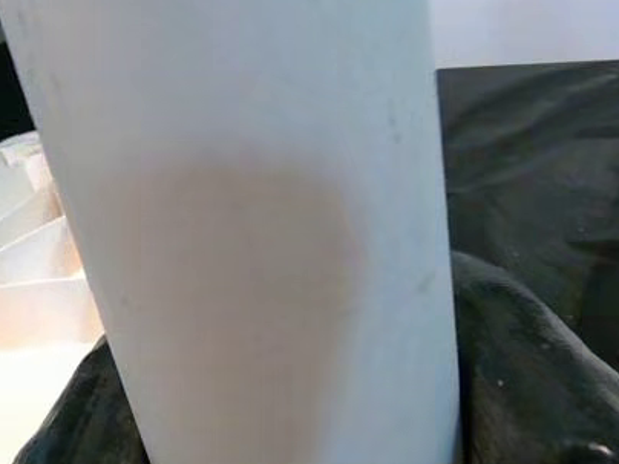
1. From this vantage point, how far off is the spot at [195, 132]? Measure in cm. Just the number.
5.1
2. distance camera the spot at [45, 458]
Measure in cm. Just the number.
5.7
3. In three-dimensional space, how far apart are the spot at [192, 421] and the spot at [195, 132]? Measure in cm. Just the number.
2.7
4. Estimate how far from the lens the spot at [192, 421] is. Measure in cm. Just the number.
5.7
